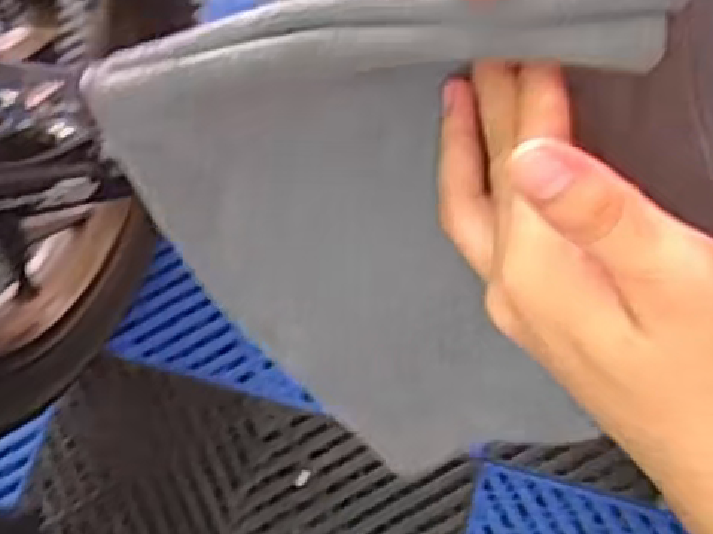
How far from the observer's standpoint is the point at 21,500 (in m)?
0.967

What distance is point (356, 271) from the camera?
1.245 feet

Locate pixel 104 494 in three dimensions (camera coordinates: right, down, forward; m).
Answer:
(-0.229, 0.206, 0.953)

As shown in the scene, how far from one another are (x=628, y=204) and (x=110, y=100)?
171 millimetres

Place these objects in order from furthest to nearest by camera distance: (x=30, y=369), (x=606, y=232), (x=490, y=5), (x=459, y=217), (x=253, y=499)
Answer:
(x=253, y=499)
(x=30, y=369)
(x=459, y=217)
(x=490, y=5)
(x=606, y=232)

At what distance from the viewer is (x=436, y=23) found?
32.0 cm

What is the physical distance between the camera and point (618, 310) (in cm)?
28.7

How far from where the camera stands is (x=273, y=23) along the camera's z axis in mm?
330

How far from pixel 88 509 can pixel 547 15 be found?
0.761 m

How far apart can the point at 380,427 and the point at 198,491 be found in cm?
57.1

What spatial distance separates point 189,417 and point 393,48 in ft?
2.238

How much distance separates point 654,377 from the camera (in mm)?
293

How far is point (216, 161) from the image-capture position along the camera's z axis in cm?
35.9

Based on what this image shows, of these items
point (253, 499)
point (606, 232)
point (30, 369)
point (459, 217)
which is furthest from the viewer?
point (253, 499)

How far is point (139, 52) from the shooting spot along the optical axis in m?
0.341

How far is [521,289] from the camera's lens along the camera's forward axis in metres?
0.306

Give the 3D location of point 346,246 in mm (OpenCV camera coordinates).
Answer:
(-4, -8, 379)

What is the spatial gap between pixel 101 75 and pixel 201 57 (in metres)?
0.036

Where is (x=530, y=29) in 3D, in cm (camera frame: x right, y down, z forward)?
(5.3, -7.3, 31.7)

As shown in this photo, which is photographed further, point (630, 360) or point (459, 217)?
point (459, 217)

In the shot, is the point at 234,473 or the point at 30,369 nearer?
the point at 30,369

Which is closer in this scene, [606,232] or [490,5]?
[606,232]

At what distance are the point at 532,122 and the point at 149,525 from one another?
718mm
